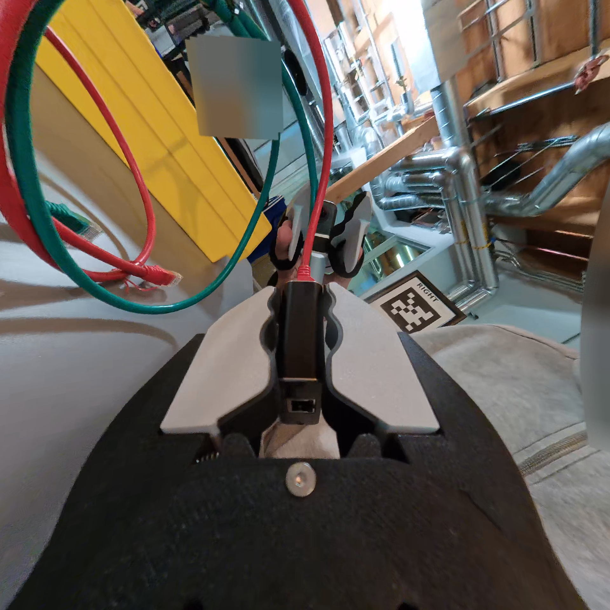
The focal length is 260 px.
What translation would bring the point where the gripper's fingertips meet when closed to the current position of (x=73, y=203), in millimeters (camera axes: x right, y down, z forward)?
(-156, -60, 30)

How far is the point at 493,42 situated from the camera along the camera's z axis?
92.04 inches

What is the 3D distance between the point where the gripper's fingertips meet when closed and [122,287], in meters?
0.121

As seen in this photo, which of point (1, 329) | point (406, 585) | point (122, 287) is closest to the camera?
point (406, 585)

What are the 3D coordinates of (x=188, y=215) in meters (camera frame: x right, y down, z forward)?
(-0.152, -0.117, 0.334)

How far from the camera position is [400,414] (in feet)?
0.216

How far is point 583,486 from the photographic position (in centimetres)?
20.1

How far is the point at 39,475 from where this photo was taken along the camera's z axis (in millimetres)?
81

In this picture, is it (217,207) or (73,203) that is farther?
(217,207)

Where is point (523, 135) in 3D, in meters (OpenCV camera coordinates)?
(2.229, -1.731, 2.608)

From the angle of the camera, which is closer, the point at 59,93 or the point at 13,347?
the point at 13,347

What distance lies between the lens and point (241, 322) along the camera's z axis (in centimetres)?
9.9

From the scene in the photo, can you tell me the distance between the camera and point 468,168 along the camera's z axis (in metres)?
2.240

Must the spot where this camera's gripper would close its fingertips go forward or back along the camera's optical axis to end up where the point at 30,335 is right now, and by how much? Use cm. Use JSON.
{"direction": "back", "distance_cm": 4.1}

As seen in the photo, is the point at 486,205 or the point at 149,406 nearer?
the point at 149,406

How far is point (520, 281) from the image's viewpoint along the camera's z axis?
2952 millimetres

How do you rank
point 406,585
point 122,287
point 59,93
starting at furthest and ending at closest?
1. point 59,93
2. point 122,287
3. point 406,585

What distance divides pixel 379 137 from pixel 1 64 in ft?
15.017

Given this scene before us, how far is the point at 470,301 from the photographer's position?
116.24 inches

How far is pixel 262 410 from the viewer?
0.232 feet

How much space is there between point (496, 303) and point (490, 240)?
2.494 ft

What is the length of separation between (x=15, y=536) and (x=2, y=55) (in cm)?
12.3

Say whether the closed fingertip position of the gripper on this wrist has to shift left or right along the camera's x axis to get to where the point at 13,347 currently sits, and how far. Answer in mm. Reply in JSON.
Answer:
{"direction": "left", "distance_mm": 107}

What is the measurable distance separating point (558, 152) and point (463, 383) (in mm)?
3433

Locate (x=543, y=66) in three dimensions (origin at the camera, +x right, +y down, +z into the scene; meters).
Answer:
(1.948, -1.953, 2.093)

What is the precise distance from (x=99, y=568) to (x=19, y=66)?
4.49 inches

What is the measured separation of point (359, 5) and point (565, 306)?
400.6 cm
